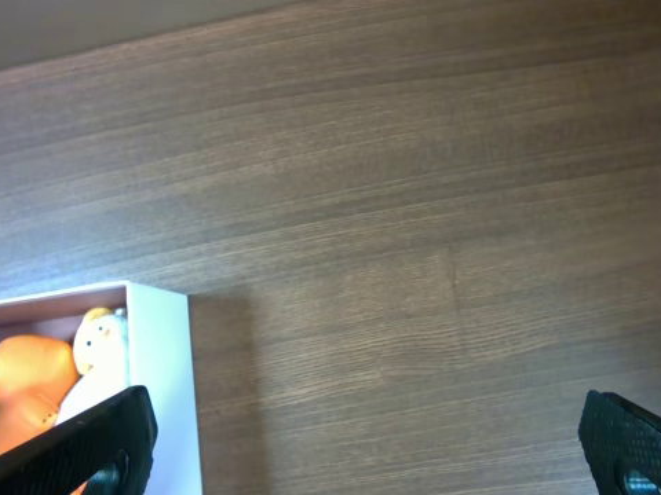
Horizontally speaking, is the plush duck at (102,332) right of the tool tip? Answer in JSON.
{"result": false}
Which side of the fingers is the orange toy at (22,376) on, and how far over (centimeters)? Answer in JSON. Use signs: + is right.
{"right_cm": -26.5}
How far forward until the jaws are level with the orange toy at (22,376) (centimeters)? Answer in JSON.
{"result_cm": 18.4}
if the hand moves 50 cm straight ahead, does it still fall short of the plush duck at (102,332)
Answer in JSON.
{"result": false}
